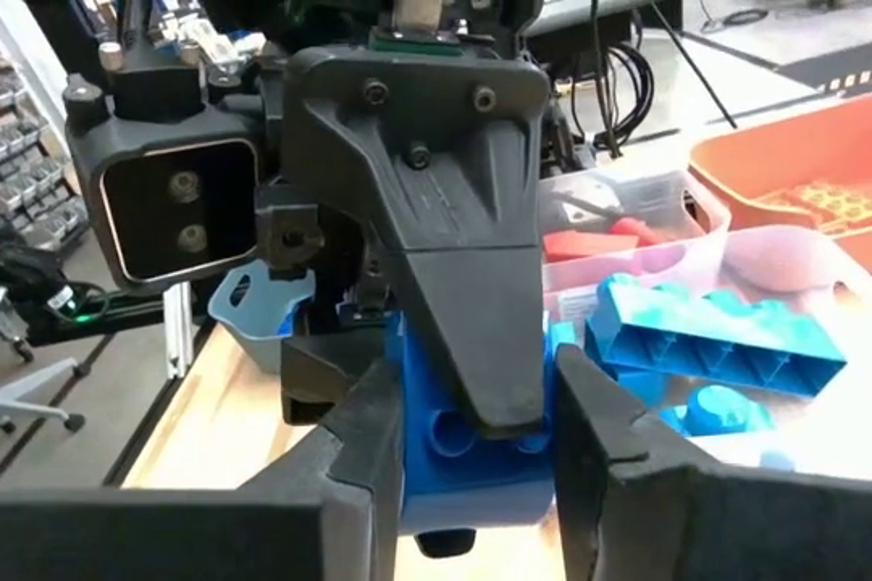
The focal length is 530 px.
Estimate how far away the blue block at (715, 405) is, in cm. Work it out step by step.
Actual size ≈ 2.4 cm
Opposite edges: (714, 385), (718, 434)
Size in the image = √((718 − 714)² + (434 − 385)²) = 49 px
Distance = focal length × actual size / size in the image = 530 × 2.4 / 49 = 26.0 cm
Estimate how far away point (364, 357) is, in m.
0.143
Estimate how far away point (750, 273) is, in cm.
35.1
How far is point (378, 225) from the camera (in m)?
0.097
